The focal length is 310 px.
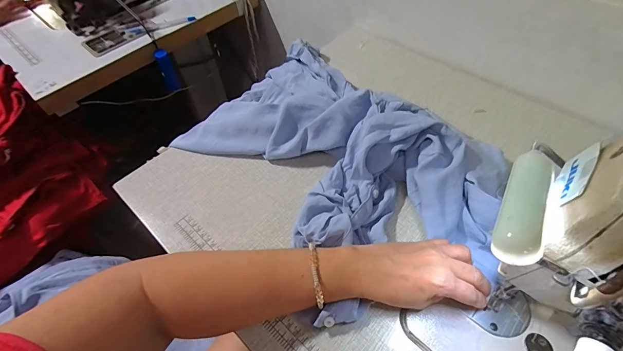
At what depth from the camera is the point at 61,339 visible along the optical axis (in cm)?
21.4

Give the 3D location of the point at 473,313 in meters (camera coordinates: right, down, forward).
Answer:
(0.165, 0.141, 0.319)

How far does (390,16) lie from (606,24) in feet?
1.032

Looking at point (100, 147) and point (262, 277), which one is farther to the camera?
point (100, 147)

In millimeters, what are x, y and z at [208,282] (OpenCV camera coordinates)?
(-90, 94, 275)

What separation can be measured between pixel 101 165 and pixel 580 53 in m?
0.878

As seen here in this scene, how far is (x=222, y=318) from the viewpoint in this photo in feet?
0.909

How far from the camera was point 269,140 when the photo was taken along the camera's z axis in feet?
1.417

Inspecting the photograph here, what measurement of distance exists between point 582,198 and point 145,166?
0.486 m

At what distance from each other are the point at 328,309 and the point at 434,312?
0.112 metres

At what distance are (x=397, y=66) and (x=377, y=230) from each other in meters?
0.345

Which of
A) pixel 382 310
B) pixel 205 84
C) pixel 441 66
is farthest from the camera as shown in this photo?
pixel 205 84

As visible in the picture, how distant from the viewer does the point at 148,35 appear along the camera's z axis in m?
0.672

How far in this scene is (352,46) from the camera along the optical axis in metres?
0.616

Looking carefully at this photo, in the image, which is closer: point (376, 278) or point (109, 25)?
point (376, 278)

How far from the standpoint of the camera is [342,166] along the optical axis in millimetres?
411

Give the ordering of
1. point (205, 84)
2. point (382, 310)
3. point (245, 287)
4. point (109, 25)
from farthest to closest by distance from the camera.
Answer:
point (205, 84) > point (109, 25) > point (382, 310) > point (245, 287)

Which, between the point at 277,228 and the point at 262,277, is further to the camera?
the point at 277,228

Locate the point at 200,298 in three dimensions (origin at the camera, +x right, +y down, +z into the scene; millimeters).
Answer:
(-95, 105, 269)

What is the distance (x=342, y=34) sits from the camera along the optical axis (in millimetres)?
646

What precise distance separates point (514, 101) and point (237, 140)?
439 millimetres

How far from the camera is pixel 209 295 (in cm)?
27.1

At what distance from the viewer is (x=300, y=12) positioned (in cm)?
73.6
